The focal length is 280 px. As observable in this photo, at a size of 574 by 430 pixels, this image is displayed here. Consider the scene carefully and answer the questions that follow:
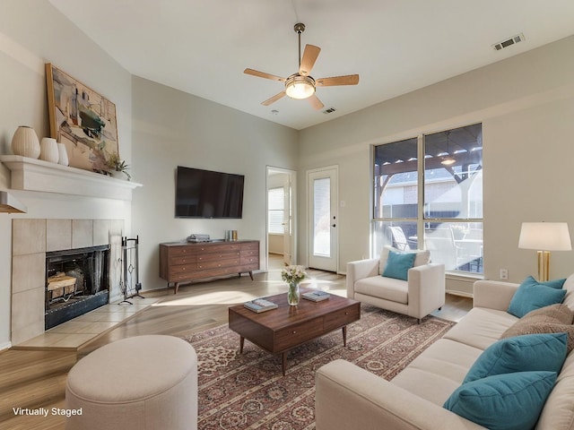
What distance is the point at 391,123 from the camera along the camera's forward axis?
494 centimetres

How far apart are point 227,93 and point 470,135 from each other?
3856 mm

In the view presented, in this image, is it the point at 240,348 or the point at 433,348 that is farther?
the point at 240,348

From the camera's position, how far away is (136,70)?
13.3ft

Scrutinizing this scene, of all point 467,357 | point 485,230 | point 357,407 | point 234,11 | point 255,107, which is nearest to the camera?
point 357,407

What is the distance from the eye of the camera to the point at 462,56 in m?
3.68

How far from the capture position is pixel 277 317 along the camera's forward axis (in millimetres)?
2234

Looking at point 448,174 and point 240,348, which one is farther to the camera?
point 448,174

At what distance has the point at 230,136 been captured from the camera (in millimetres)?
5387

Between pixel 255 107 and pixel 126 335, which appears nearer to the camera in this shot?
pixel 126 335

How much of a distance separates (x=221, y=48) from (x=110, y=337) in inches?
137

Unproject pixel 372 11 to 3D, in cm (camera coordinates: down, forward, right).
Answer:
(-208, 287, 87)

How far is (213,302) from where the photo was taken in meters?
3.82

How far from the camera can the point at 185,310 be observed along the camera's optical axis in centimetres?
351

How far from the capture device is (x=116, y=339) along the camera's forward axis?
2.69m

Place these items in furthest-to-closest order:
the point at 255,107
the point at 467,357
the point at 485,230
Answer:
the point at 255,107, the point at 485,230, the point at 467,357

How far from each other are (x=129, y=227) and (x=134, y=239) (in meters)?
0.41

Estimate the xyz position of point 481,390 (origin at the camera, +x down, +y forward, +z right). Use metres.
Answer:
(0.52, 0.83, 0.57)

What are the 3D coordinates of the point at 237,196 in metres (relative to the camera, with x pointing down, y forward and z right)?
(-0.35, 5.43, -0.96)

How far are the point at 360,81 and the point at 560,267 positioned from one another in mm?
3538

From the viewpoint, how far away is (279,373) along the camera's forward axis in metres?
2.12

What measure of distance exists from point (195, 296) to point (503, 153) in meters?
4.71

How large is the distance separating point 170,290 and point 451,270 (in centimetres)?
435
